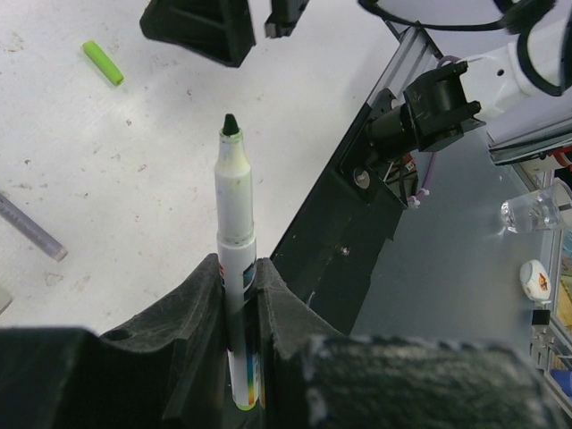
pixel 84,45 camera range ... 333 mm.
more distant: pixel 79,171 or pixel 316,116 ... Pixel 316,116.
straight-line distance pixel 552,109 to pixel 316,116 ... 485 mm.
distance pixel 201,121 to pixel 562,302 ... 1301 mm.
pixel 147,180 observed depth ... 347 mm.
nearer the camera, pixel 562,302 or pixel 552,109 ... Pixel 552,109.
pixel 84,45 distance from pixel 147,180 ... 133 mm.
